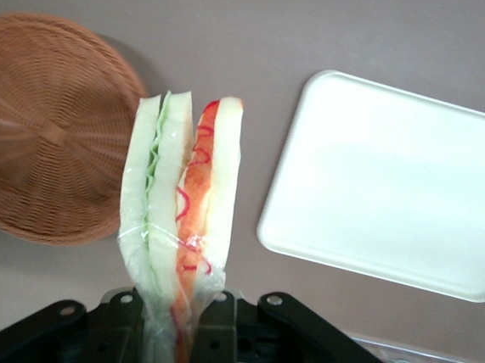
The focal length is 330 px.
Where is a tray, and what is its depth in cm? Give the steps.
Position in the image: (383, 185)
Endpoints: (368, 275), (414, 94)
Size in pixels = √((414 - 368)² + (275 - 94)²) = 187 px
Real size ≈ 26.9 cm
Depth = focal length · real size / size in pixels = 330 · 26.9 / 187 = 47.5 cm
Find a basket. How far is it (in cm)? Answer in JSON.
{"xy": [35, 125], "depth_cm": 44.9}
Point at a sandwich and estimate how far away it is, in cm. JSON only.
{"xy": [179, 219], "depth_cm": 11.7}
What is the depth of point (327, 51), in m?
0.416
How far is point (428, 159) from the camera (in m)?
0.445
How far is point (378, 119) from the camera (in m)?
0.433
